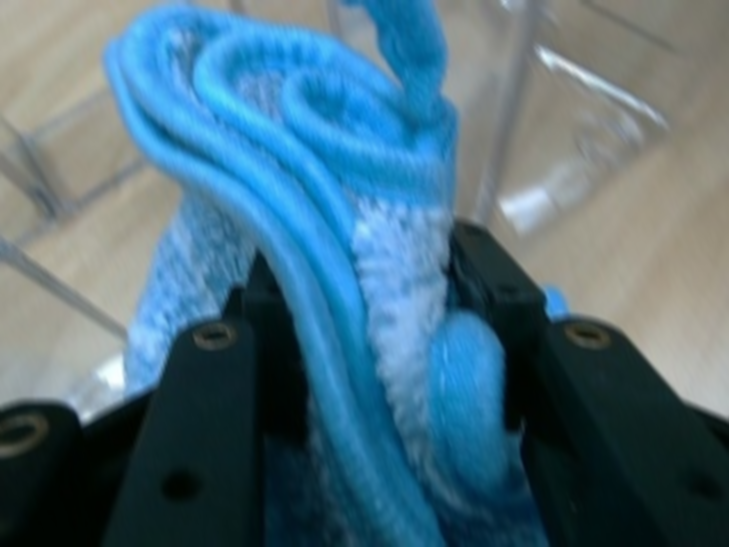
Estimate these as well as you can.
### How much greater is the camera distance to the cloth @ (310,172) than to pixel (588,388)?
0.9 in

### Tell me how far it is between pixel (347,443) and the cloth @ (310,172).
1.8 in

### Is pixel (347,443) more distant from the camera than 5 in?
no

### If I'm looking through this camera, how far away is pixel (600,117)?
6.0 in

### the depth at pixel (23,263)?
5.8 in

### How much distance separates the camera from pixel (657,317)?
4.9 in

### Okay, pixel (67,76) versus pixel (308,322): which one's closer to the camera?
pixel (308,322)

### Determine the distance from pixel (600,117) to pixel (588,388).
4.6 in

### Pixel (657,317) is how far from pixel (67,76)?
8.5 in

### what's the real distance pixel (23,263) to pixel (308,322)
4.8 in

